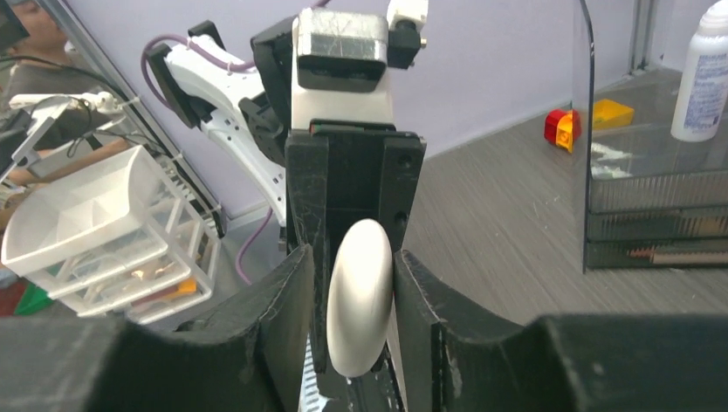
**Question:** Tell me the distance between the compact located at x=360, y=293 and the surface at x=697, y=62.
**Answer:** Around 19.6 inches, point to point.

**Question:** Need depth of the compact located at x=360, y=293 from the camera.
**Answer:** It's 4.9 inches away.

**Question:** How far is the surface at x=185, y=175 from where the picture was taken?
**Answer:** The camera is 30.3 inches from the surface at x=185, y=175.

**Question:** checking depth order, the surface at x=600, y=47 or the surface at x=114, y=95 nearer the camera?
**Answer:** Closer: the surface at x=114, y=95

**Question:** Compared with the surface at x=49, y=133, is the surface at x=246, y=127 farther from the camera?
**Answer:** no

**Question:** By what amount is the surface at x=403, y=79 deeper than the surface at x=697, y=62?
**Answer:** 14.7 inches behind.

